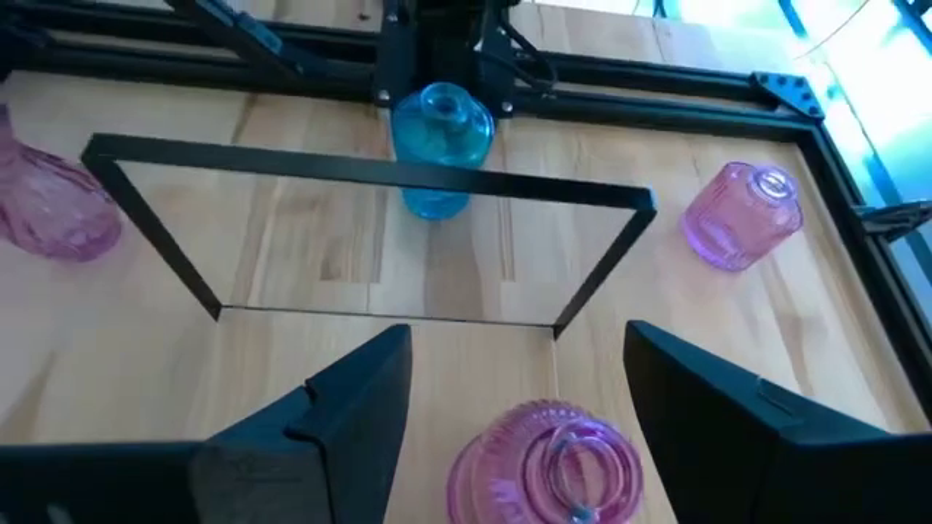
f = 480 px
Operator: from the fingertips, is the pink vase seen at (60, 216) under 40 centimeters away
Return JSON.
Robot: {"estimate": true}
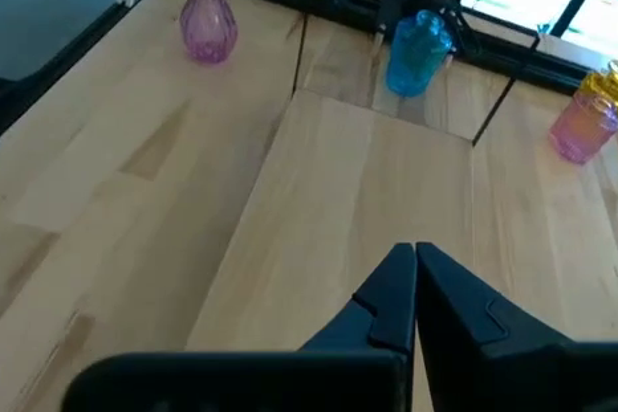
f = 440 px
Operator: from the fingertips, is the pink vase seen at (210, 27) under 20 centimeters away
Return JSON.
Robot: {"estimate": false}
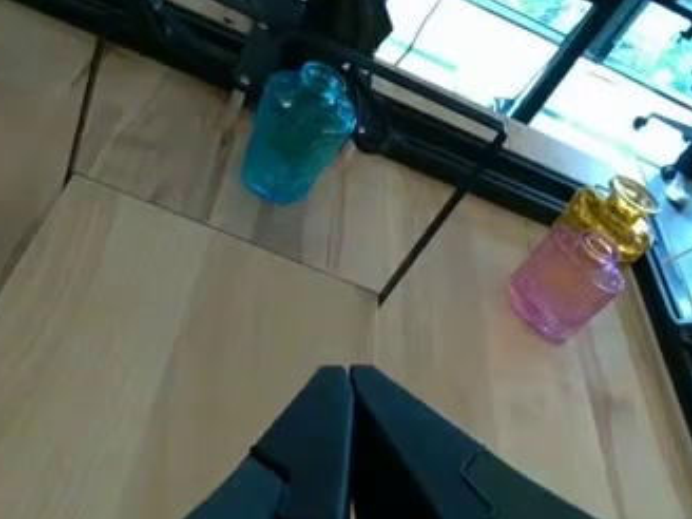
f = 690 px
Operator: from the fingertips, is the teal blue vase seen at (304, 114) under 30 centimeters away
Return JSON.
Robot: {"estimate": false}
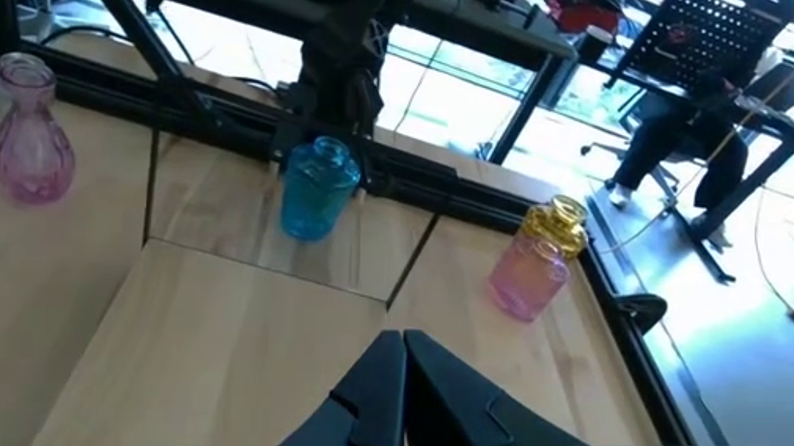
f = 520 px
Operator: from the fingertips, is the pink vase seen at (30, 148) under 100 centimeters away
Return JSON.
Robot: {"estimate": true}
